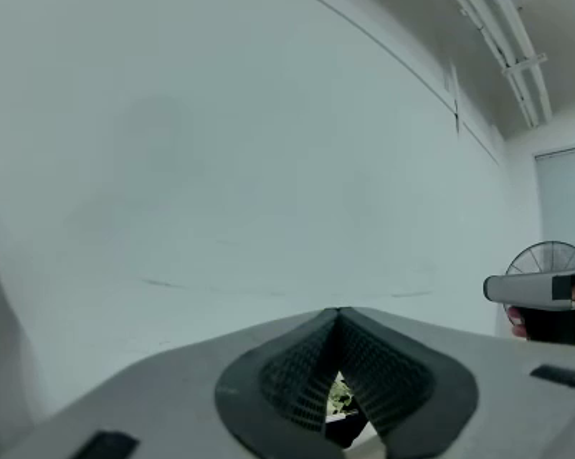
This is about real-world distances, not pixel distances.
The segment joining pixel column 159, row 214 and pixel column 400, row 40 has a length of 141 cm.
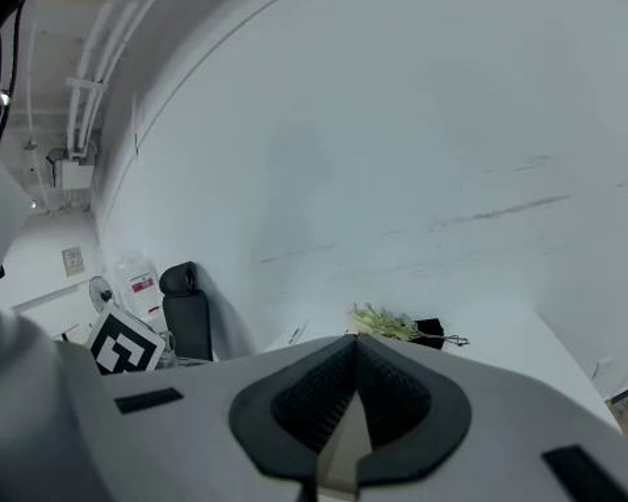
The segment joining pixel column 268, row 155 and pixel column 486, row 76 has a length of 73 cm.
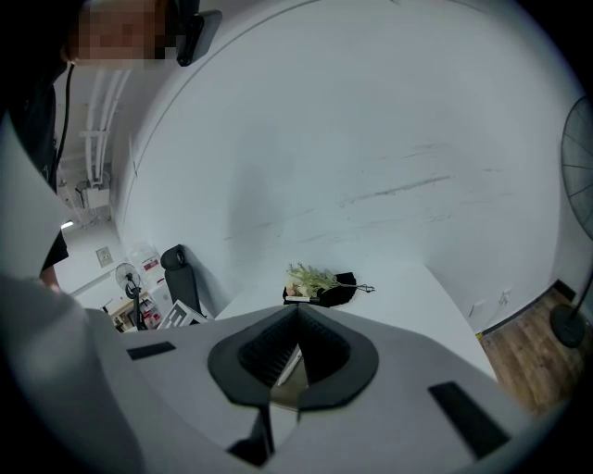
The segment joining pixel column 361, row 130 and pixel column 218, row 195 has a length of 70 cm.
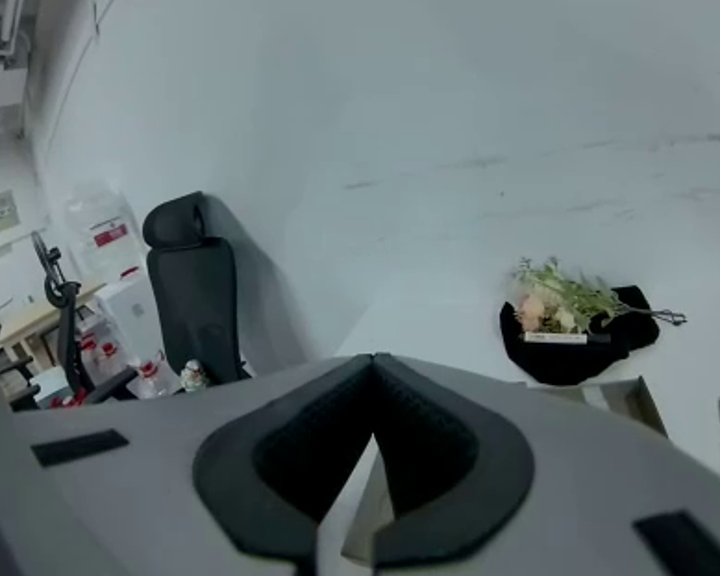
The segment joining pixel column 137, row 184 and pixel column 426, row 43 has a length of 132 cm.
